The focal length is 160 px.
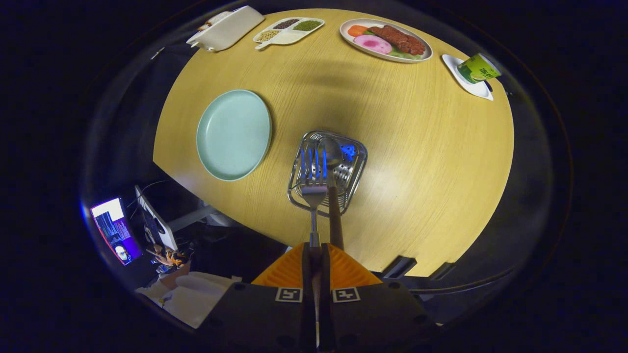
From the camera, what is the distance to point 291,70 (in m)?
0.24

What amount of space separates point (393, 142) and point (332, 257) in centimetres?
23.7

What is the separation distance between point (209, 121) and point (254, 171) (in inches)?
7.07

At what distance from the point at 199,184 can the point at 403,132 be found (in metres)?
0.52

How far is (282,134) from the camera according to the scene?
11.28 inches

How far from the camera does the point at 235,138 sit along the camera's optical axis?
29.7cm

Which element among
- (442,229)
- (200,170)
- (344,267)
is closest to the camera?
(344,267)

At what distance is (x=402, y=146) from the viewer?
25.0 centimetres

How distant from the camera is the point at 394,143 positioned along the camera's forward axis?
252mm

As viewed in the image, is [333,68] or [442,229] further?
[442,229]

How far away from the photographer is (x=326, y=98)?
249 millimetres

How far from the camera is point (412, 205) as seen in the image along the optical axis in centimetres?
28.0

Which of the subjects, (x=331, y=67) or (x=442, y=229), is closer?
(x=331, y=67)

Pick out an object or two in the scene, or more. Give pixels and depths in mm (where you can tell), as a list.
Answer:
- brown handle (334, 215)
- lit screen (116, 229)
- metal fork (313, 183)
- white box (226, 28)
- wire cutlery holder (343, 172)
- pale green plate (233, 134): 294 mm

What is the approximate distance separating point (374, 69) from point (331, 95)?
10.7 centimetres

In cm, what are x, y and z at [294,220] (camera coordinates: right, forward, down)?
(-5.2, 34.2, 9.6)

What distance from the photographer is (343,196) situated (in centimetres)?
28.0

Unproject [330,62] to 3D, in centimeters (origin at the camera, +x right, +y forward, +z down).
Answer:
(2.5, 22.2, -26.4)
